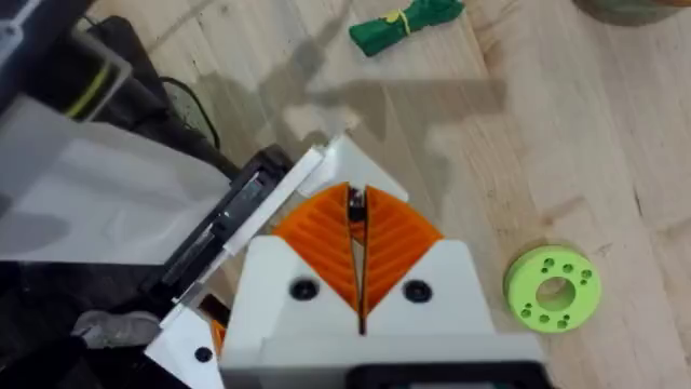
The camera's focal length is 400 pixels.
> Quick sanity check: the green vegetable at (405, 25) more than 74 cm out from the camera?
Nope
